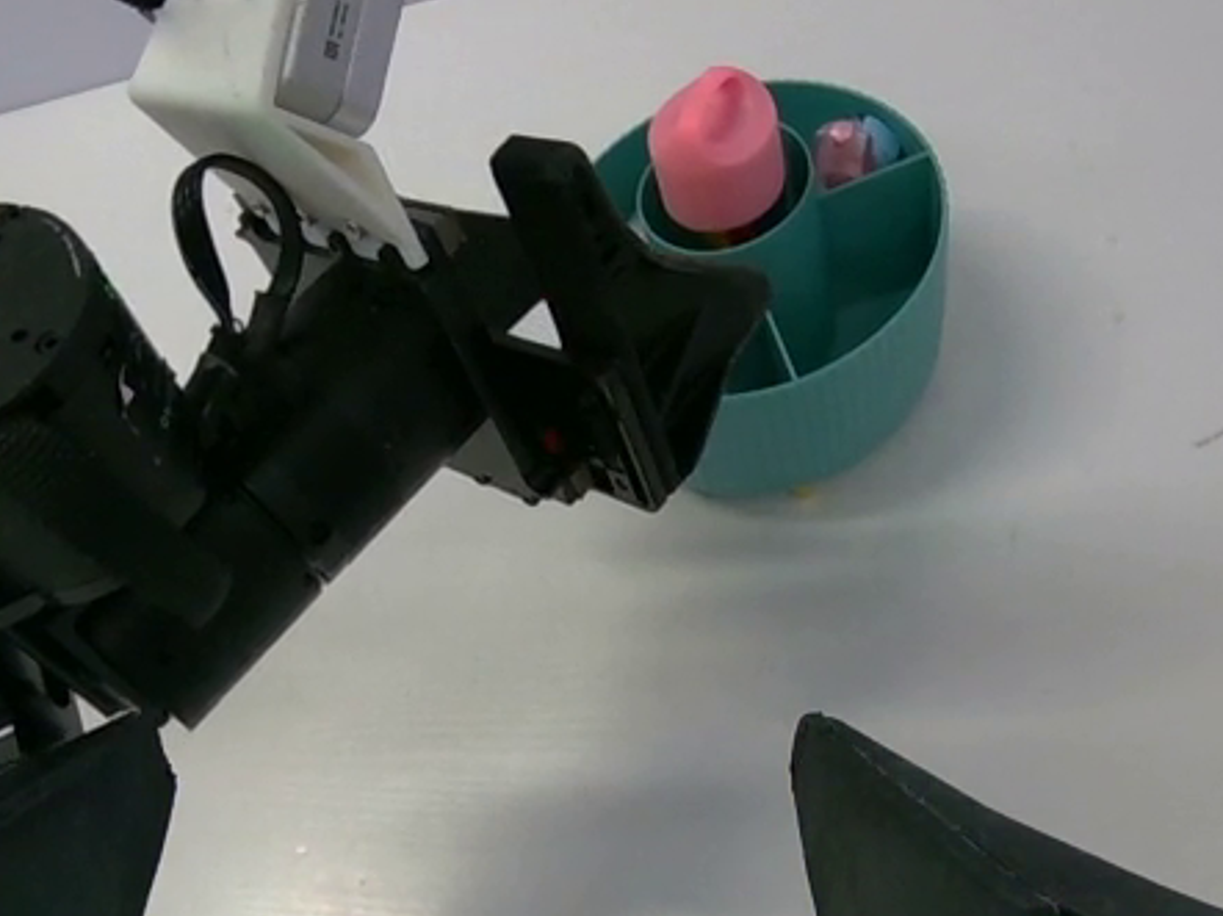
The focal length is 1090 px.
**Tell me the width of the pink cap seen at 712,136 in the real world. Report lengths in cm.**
4.0 centimetres

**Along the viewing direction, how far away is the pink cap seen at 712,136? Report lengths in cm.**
33.9 centimetres

